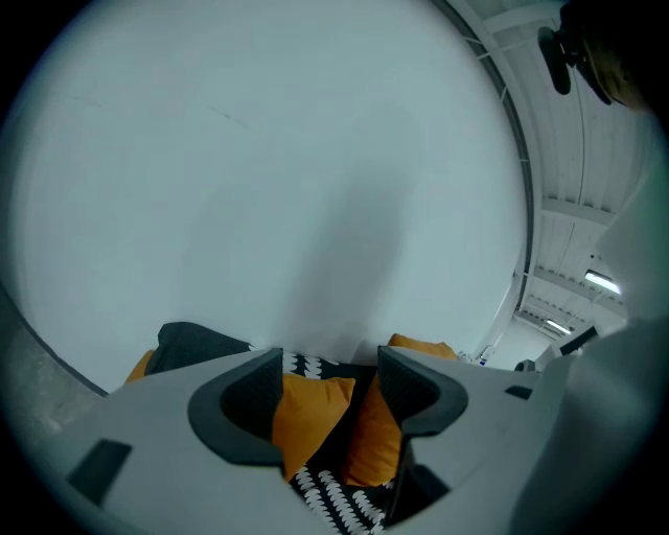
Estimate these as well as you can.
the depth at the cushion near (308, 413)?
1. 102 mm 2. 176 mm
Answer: 2.
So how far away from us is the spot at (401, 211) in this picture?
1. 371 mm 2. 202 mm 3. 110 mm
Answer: 1.
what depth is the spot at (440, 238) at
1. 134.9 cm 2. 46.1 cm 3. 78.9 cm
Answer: 2.
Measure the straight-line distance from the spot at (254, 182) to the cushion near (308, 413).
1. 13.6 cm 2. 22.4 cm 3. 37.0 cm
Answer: 3.
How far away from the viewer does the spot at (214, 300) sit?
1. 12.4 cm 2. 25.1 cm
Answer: 2.
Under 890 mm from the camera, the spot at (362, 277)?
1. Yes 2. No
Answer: 1.
